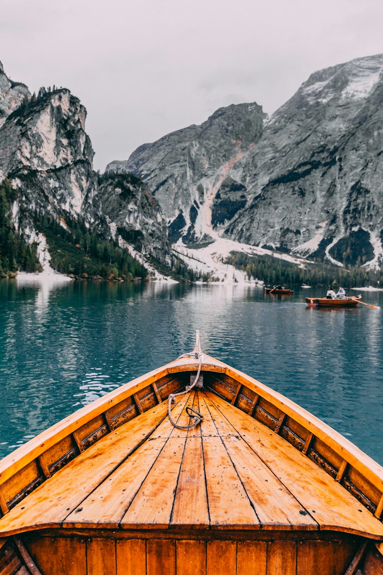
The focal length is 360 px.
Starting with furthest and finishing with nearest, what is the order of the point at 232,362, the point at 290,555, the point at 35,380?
the point at 232,362
the point at 35,380
the point at 290,555

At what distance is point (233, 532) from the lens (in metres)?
5.13

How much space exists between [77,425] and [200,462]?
2.77 m

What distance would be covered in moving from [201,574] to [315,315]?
6997cm

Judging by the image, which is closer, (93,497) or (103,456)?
(93,497)

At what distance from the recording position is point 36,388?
23.0m

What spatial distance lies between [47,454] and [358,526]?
5.39 metres

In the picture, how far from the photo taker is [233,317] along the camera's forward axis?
217 feet

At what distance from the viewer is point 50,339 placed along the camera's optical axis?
123ft

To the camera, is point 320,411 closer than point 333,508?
No

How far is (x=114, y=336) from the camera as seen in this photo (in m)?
41.0

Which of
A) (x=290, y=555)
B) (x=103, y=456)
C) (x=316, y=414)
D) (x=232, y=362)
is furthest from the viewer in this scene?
(x=232, y=362)

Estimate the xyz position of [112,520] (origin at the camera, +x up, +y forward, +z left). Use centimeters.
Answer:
(-316, 514, 107)

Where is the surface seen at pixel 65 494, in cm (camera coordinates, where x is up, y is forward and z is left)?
(-330, 604, 200)

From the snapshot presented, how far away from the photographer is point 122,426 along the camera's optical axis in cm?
939

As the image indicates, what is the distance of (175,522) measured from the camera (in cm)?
507

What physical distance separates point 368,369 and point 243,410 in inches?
928

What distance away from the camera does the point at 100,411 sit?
8772 mm

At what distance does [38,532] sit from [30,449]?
1.48m

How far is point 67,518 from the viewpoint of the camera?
207 inches

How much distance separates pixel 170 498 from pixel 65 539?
1.52 meters

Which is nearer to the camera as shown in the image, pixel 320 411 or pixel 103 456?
pixel 103 456

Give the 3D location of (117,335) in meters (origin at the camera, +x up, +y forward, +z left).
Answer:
(-5.50, 41.96, 8.43)
